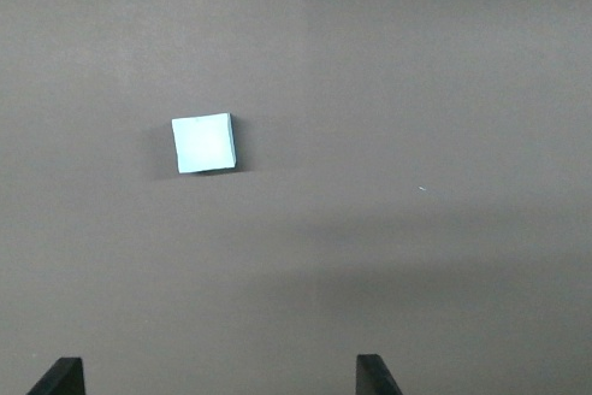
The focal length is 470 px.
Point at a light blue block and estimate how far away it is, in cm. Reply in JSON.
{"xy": [203, 137], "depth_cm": 50.8}
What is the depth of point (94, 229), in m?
0.588
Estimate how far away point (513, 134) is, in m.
0.560
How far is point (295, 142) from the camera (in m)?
0.564
